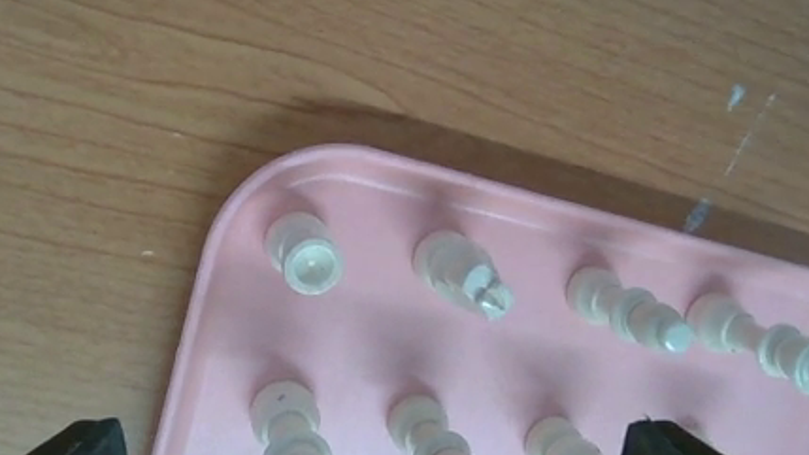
Any idea how wide the pawn at (634,314) is? Tell me briefly.
Answer: Somewhere near 1.3 centimeters.
Tell me the distance from the viewpoint to the pawn at (634,314). Tell me briefly.
Answer: Roughly 18.8 centimeters from the viewpoint.
